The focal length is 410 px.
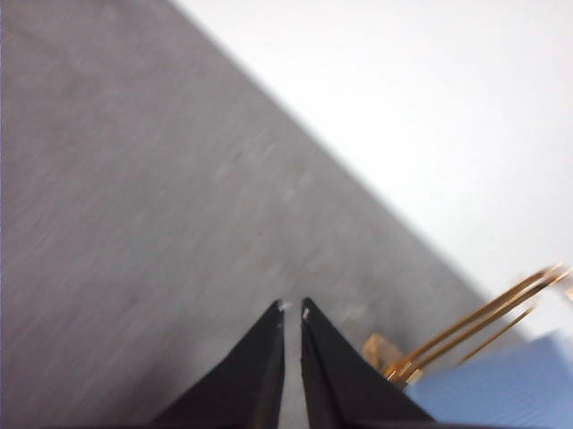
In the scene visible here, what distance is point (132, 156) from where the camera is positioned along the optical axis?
33.2 cm

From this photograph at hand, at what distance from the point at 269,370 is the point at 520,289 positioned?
10.83 inches

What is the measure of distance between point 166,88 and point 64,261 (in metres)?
0.275

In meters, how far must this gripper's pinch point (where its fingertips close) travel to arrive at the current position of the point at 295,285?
0.257

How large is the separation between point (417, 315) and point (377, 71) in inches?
15.34

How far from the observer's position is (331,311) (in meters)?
0.391

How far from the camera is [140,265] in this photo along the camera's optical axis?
0.874ft

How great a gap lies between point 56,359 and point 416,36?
63.4 centimetres

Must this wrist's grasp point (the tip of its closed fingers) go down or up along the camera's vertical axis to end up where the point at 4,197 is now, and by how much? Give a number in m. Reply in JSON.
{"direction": "up", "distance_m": 0.040}

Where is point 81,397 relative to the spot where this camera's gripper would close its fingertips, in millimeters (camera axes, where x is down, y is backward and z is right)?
(56, -69, -101)

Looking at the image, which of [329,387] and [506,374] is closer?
[329,387]

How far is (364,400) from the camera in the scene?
2.87 inches

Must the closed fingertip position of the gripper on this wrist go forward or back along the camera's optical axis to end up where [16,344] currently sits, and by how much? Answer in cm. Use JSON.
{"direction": "forward", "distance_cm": 6.4}

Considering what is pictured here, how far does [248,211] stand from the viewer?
40.3 centimetres

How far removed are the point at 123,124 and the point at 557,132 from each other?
67.0 cm

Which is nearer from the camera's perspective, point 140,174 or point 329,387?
point 329,387

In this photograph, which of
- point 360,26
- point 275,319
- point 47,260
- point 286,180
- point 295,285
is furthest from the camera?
point 360,26

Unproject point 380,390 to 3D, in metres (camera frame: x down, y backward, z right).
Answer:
(0.033, -0.076, 0.016)

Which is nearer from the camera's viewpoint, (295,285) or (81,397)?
(81,397)

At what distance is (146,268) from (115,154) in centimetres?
10.7

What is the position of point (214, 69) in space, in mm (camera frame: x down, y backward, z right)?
(-211, -588, -114)

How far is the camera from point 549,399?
0.249 meters

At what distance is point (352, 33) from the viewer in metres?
0.641

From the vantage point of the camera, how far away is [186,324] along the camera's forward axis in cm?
26.1

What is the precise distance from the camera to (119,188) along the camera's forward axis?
0.979 feet

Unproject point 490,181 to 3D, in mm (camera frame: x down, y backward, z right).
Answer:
(-60, -732, 352)

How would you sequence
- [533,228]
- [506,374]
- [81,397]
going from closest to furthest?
1. [81,397]
2. [506,374]
3. [533,228]
